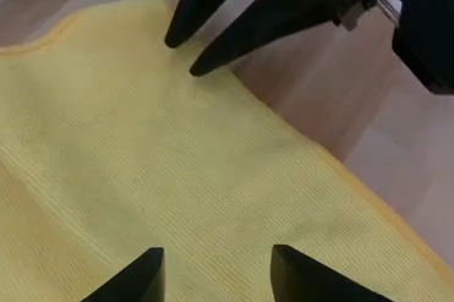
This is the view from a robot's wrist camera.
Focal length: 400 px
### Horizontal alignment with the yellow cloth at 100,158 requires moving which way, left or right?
left

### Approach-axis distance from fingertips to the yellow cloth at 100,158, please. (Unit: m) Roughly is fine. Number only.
0.09

